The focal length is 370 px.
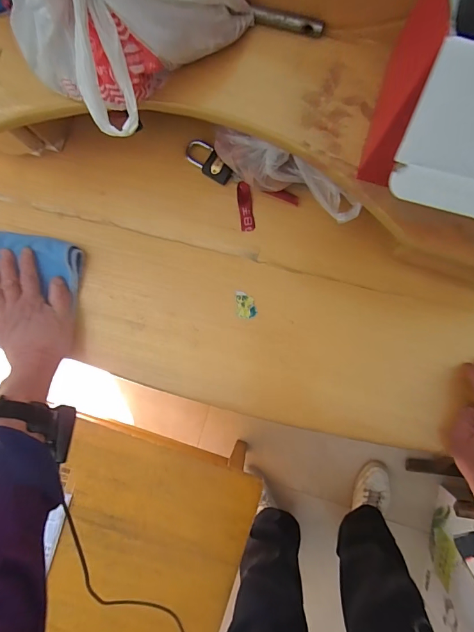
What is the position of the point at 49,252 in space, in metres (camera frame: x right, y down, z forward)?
(-0.253, -0.085, 0.505)

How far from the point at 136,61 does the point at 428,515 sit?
134.9cm

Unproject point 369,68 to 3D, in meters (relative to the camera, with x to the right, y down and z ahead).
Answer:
(0.135, -0.252, 0.382)

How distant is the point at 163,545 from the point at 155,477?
146 millimetres

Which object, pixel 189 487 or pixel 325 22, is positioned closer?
pixel 325 22

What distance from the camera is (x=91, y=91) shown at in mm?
322

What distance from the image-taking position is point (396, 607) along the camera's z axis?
67.6 centimetres

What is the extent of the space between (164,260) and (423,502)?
1133mm

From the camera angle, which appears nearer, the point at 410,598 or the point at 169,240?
the point at 169,240

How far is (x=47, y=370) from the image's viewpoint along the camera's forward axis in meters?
0.45

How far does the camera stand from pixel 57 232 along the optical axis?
52.7 centimetres

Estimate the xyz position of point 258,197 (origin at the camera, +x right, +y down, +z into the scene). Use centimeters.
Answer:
(2.9, -15.9, 50.2)

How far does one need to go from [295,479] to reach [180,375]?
0.86 meters

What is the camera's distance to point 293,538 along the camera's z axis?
103.4 cm

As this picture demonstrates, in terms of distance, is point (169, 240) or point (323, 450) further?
point (323, 450)

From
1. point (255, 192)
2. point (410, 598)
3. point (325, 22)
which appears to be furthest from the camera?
point (410, 598)

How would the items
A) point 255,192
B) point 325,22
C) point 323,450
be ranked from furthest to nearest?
point 323,450 > point 255,192 > point 325,22

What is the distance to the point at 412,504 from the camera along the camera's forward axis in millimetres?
1161

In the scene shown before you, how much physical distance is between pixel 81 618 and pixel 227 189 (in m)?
0.93

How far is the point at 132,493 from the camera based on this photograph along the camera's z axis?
2.731 feet

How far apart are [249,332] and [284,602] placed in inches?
24.14

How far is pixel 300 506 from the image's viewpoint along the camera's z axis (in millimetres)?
1191

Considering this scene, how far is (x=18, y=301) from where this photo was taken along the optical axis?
0.48 metres
